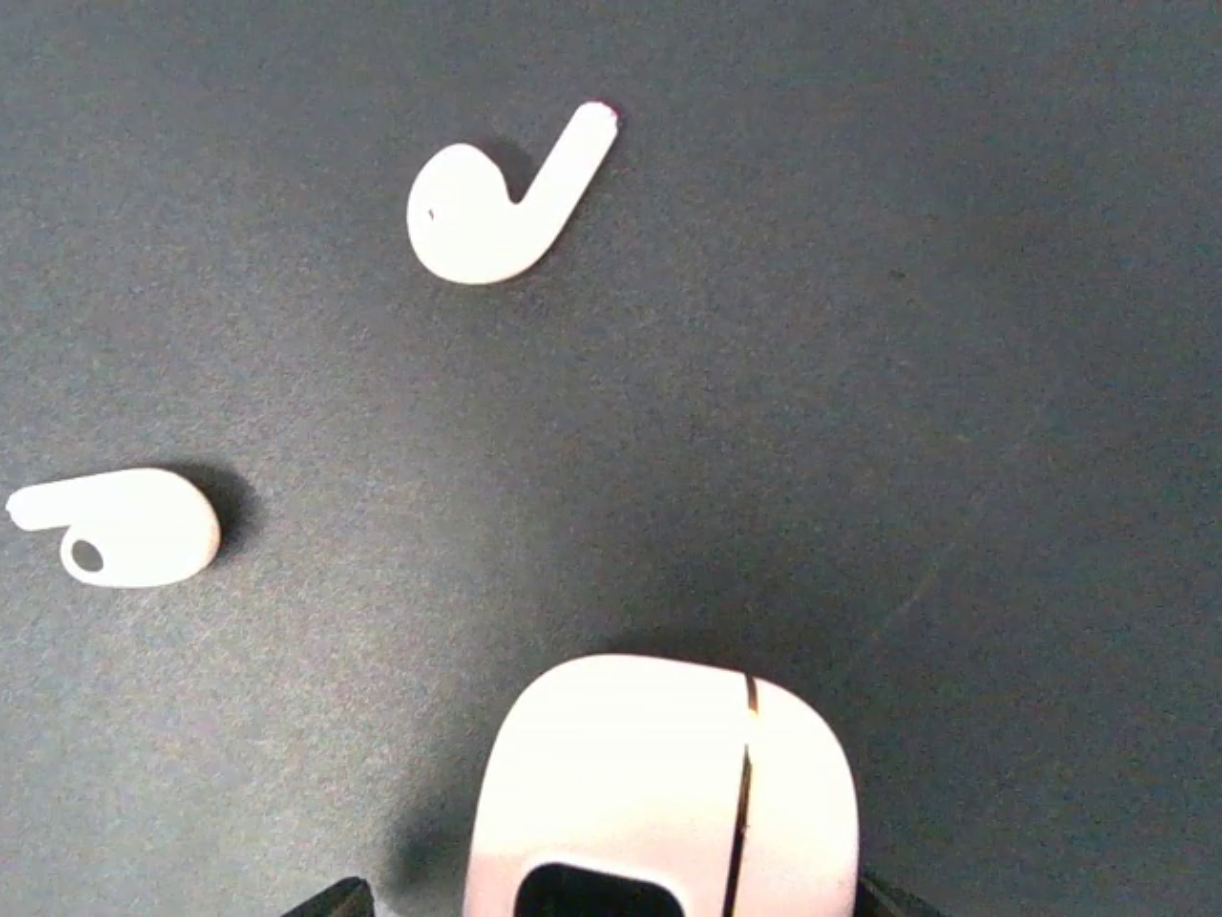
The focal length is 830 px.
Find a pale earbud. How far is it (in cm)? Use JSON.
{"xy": [140, 516], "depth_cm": 11.2}
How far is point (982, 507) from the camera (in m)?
0.108
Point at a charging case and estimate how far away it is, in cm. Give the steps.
Location: (667, 793)
Edge pixels: (484, 786), (854, 786)
Size in the image = 854 - 484 = 370 px
Physical size ≈ 4.3 cm
Distance = focal length × physical size / size in the image = 830 × 4.3 / 370 = 9.6 cm
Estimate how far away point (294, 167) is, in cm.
11.7
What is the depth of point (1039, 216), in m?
0.108
